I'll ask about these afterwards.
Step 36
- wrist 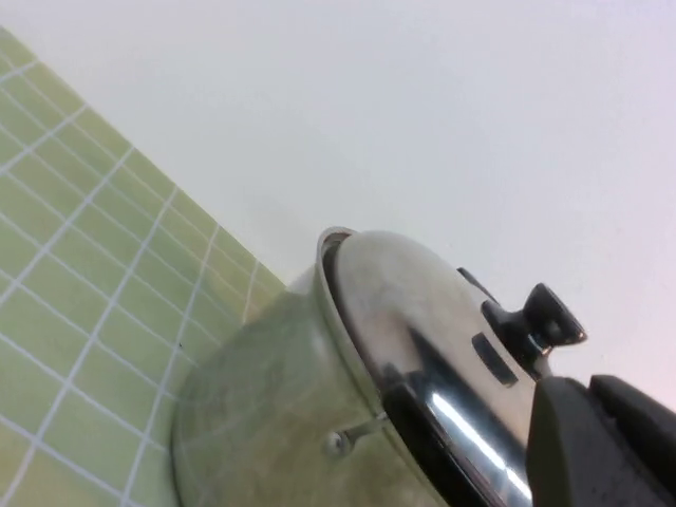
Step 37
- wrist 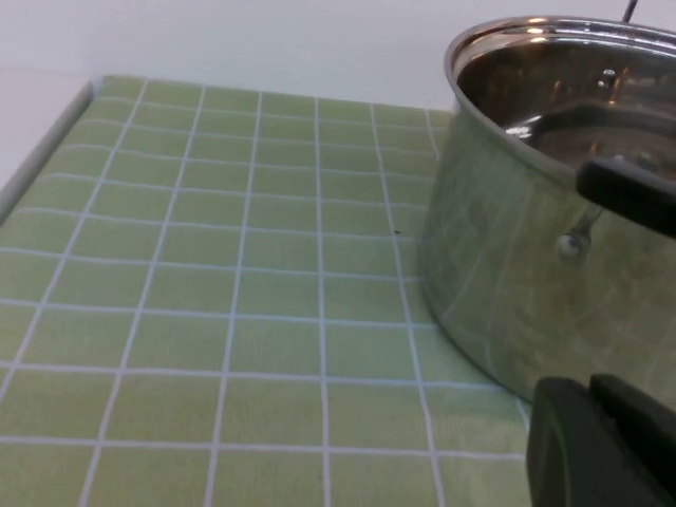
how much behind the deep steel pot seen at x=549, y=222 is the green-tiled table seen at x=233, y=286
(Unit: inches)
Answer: 4.2
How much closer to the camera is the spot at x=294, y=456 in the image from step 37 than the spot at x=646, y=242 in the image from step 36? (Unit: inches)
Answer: 12.0
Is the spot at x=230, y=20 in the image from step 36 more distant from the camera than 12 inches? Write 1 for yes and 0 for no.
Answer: 1
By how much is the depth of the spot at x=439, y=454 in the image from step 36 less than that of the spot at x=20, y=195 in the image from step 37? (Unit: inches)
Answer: 8.4
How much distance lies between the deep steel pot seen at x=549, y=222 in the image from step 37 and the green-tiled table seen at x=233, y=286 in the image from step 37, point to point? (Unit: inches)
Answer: 7.2
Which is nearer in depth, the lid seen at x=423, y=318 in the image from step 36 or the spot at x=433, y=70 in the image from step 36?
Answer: lid seen at x=423, y=318 in the image from step 36
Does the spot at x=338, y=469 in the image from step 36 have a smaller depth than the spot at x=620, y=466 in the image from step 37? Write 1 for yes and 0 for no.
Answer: 0
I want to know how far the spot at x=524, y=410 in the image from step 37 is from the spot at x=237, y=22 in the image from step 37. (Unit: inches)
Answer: 15.6
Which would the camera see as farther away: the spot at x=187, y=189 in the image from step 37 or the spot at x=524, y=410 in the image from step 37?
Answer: spot at x=187, y=189 in the image from step 37
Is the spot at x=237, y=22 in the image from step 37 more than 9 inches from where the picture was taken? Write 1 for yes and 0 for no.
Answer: 1
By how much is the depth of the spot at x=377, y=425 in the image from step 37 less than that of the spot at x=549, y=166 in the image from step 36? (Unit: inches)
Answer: 10.3
